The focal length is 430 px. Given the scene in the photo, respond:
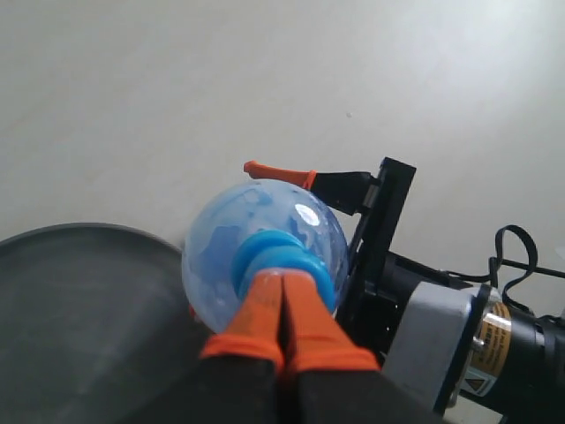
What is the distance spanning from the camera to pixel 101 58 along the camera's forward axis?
39.5cm

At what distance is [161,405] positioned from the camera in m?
0.06

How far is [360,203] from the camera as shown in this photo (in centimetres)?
28.4

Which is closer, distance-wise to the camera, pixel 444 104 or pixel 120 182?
pixel 120 182

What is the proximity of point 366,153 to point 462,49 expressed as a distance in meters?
0.18

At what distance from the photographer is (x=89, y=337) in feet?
1.11

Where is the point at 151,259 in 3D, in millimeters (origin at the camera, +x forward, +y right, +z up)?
(359, -107, -55)

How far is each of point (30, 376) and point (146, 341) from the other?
8.3 cm

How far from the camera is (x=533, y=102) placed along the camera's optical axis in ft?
1.67

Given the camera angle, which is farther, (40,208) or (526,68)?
(526,68)

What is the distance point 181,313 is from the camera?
35.8 cm

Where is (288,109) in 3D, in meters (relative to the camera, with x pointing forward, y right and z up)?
(0.429, 0.007, 0.082)

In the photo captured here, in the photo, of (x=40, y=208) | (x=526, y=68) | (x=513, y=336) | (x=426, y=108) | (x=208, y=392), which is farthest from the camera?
(x=526, y=68)

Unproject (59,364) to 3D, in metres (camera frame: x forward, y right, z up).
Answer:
(0.328, -0.166, -0.128)

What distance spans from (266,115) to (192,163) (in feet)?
0.28

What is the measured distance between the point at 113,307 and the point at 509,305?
11.33 inches

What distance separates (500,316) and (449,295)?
75mm

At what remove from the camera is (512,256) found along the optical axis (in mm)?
450

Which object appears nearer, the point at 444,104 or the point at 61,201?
the point at 61,201

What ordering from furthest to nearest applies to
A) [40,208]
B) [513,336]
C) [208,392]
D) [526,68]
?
[526,68]
[40,208]
[513,336]
[208,392]

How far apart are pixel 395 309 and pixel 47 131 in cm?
31.0

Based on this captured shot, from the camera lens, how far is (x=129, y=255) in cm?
35.5

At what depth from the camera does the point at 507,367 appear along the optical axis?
0.25 m
